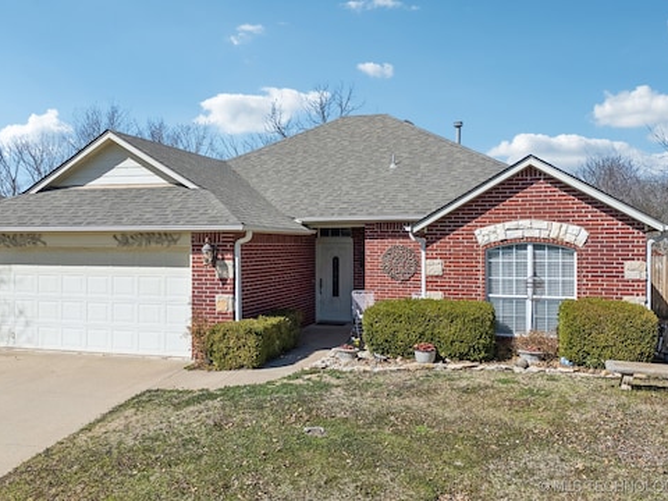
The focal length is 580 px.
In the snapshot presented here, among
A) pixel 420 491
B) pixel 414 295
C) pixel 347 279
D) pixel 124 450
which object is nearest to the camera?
pixel 420 491

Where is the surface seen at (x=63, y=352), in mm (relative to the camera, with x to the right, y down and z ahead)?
(-5581, 2109, 11776)

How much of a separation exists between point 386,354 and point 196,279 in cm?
382

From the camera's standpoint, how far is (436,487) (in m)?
5.26

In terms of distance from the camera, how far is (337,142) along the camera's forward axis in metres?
18.0

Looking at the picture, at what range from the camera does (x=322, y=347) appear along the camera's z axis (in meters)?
12.2

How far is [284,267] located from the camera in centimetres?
1333

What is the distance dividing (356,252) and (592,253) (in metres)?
6.01

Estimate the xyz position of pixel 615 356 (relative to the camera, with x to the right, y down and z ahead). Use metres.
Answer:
(4.53, 1.72, 9.64)

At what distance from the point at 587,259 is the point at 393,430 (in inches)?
229

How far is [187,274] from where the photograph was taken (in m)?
11.2

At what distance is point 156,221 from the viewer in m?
11.0

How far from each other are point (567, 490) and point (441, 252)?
21.6ft

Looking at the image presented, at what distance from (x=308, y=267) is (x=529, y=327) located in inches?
235

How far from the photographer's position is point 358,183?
15.3m

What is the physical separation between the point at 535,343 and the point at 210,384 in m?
5.70

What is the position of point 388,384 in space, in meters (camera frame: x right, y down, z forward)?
(0.82, 2.01, 8.80)

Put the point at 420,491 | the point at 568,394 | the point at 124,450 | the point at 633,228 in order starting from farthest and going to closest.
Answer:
the point at 633,228
the point at 568,394
the point at 124,450
the point at 420,491

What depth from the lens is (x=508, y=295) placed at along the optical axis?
11.1m

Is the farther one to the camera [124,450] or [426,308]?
[426,308]

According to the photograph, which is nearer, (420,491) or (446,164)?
(420,491)

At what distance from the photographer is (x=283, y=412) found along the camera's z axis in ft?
24.1

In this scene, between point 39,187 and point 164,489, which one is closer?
point 164,489
